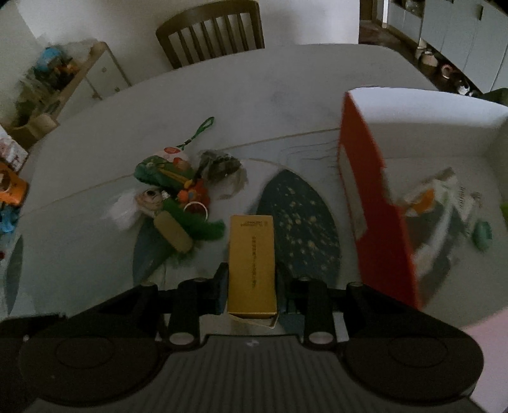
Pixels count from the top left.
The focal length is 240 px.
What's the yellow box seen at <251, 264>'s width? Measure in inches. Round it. Just about 1 in.
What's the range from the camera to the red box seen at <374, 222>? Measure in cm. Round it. It's about 17 cm away.
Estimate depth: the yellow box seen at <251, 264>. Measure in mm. 125 mm.
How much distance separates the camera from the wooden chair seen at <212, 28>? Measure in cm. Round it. 79 cm, roughly.
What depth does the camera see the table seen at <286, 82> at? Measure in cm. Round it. About 36 cm.
